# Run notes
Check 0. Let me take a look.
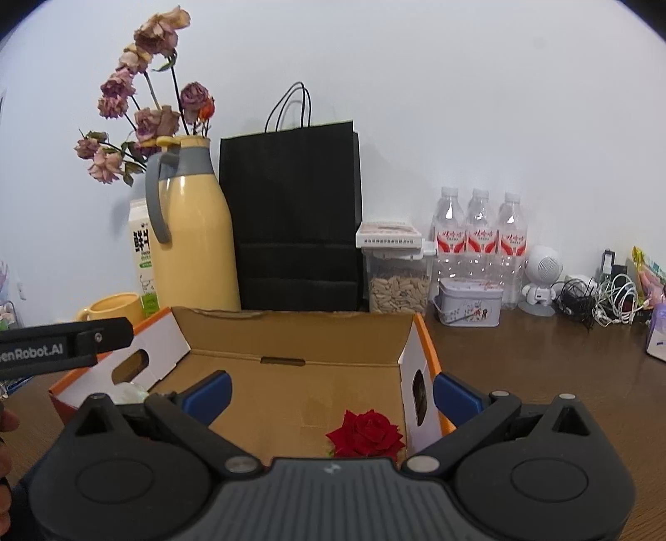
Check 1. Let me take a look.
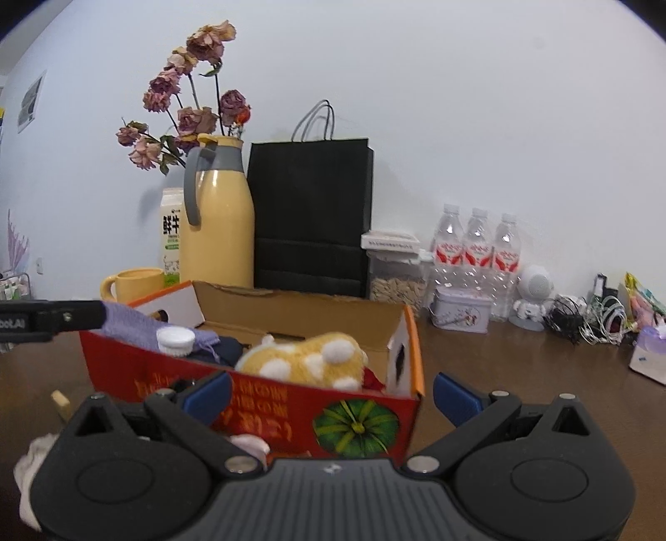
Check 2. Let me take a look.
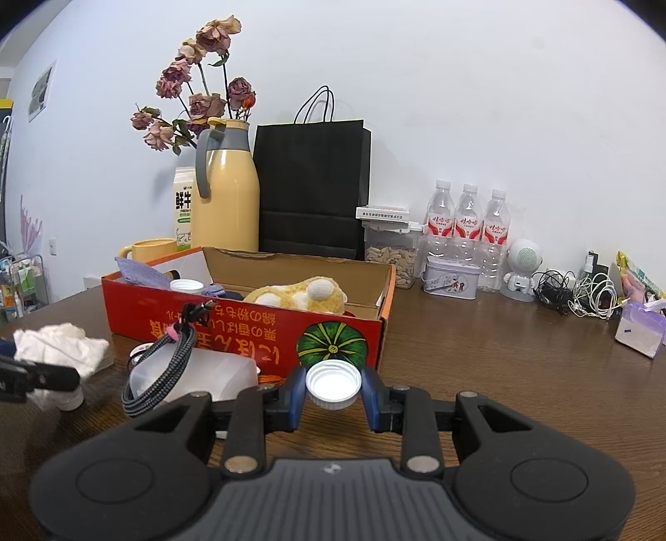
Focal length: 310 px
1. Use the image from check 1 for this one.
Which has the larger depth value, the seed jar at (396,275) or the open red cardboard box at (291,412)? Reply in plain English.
The seed jar is deeper.
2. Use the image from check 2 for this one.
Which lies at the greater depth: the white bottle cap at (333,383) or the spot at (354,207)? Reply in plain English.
I think the spot at (354,207).
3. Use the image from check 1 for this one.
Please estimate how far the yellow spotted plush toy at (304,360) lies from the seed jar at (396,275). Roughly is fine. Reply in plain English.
It's about 14 inches.
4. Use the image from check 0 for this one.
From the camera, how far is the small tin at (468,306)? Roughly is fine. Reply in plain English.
I'd say 18 inches.
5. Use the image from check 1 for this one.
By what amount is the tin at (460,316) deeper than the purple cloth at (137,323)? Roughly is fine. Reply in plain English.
My estimate is 9 inches.
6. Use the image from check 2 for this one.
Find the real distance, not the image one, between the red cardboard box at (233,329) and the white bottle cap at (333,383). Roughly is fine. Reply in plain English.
Roughly 6 inches.
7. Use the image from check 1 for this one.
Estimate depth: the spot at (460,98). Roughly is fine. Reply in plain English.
Its depth is about 21 inches.
